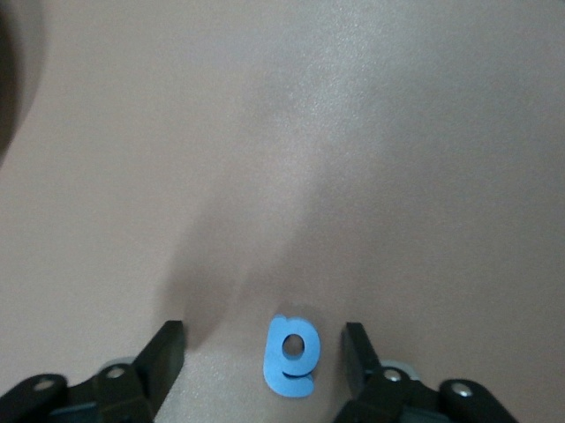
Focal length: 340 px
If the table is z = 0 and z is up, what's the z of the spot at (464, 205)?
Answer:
Around 0.0 centimetres
